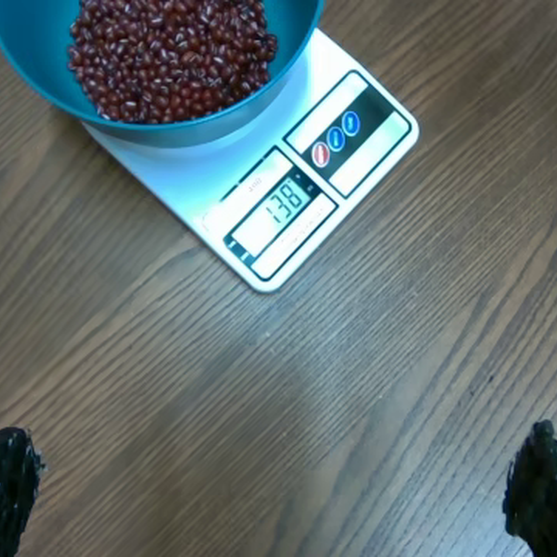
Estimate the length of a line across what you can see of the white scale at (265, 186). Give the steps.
True span ≈ 15.3 cm
Edge pixels: (176, 215), (338, 45)
Apparent span = √((338 − 176)² + (215 − 45)²) = 235 px
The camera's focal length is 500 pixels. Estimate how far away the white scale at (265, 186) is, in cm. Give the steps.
Distance from the camera = focal length × true span / apparent span = 500 × 15.3 / 235 = 32.6 cm
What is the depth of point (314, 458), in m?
0.308
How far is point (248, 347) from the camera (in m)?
0.317
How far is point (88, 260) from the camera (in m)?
0.322
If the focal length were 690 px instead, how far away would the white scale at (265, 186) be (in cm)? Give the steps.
Distance from the camera = focal length × true span / apparent span = 690 × 15.3 / 235 = 44.9 cm
